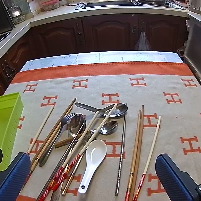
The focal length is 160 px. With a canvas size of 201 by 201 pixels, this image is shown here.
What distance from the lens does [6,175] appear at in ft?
0.246

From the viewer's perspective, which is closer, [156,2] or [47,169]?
[47,169]

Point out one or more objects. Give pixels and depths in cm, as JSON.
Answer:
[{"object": "white ceramic spoon", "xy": [92, 163], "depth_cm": 28.1}]

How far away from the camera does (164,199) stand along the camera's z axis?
0.725 ft

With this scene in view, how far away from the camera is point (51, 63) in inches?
23.51

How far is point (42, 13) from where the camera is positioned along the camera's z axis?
1.072 m

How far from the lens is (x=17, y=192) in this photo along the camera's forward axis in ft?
0.262

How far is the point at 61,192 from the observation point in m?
0.247

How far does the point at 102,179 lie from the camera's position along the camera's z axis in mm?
264

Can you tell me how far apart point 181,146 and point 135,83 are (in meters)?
0.229

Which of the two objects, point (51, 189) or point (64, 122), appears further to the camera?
point (64, 122)

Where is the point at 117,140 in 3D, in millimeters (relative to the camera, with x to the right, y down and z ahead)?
(36, 85, 324)

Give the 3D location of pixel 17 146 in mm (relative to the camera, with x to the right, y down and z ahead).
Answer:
(-200, 109, 329)

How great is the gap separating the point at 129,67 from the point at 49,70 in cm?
29.1

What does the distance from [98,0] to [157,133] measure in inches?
54.08

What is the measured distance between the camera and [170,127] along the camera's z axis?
0.333 meters

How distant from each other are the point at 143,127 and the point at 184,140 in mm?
101

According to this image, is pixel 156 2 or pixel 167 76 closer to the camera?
pixel 167 76
